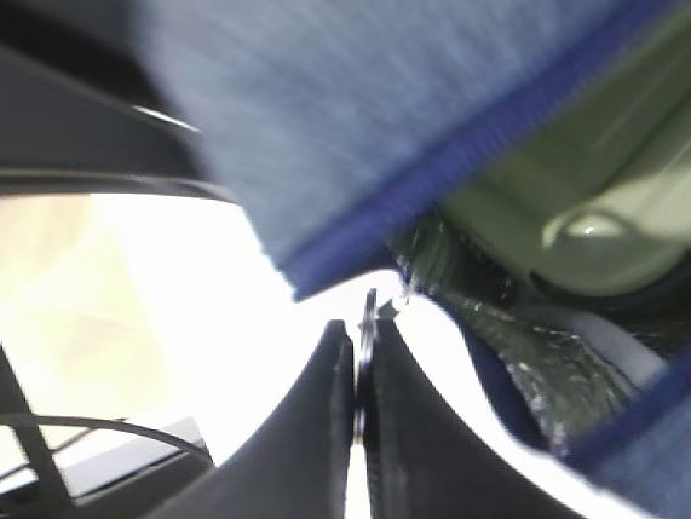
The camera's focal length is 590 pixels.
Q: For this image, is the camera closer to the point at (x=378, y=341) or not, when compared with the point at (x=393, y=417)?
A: No.
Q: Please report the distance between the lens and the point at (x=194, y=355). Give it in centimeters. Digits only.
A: 32.3
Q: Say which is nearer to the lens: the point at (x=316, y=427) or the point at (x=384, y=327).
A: point at (x=316, y=427)
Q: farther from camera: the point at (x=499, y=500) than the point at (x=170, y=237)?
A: No.
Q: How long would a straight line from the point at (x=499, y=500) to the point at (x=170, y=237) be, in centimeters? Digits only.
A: 30.9
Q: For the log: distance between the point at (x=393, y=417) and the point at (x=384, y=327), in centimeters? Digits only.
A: 3.1
